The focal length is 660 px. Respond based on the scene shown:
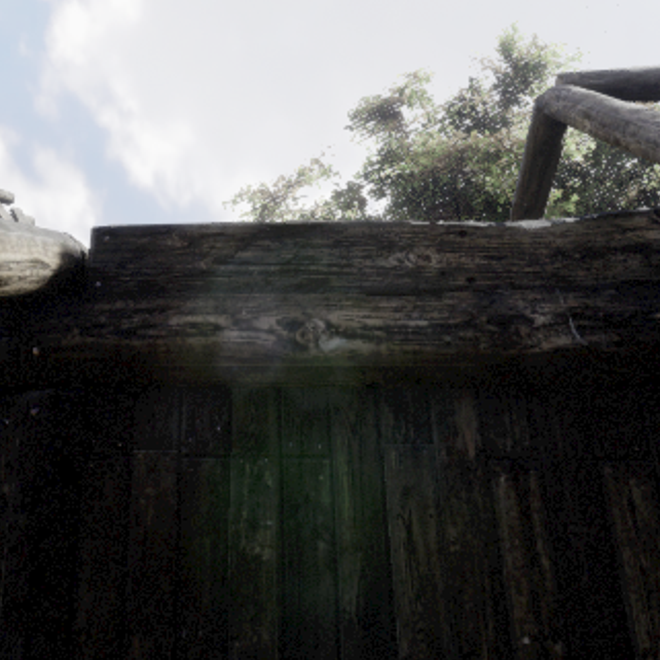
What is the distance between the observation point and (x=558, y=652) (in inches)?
123

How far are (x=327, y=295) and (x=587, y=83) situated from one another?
6.79 m

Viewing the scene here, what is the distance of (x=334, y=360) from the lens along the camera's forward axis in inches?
126

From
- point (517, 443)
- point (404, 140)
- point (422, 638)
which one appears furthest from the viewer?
point (404, 140)

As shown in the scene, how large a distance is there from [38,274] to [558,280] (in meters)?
2.49

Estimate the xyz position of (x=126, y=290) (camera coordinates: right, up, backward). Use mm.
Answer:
(-1053, 200, -3269)

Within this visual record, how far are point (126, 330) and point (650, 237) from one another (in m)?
2.58

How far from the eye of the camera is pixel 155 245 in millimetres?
3328

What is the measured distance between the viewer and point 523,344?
10.6 feet

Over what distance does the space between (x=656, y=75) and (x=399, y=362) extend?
7234 millimetres

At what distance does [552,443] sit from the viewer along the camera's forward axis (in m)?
3.28

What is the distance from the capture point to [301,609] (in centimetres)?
310

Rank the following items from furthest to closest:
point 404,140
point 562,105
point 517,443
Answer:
point 404,140 > point 562,105 > point 517,443

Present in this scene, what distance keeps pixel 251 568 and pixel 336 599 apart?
0.40m

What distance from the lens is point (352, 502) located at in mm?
3196

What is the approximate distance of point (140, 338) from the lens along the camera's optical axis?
10.3 ft

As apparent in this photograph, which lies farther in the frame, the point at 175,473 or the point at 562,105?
the point at 562,105

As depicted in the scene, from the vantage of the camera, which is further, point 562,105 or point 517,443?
point 562,105

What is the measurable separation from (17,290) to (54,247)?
0.37m

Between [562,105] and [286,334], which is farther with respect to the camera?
[562,105]

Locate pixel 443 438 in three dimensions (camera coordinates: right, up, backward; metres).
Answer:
(0.50, -0.49, -3.27)

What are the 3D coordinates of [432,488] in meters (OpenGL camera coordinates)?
(0.44, -0.70, -3.21)

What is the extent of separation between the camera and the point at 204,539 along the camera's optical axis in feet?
10.3
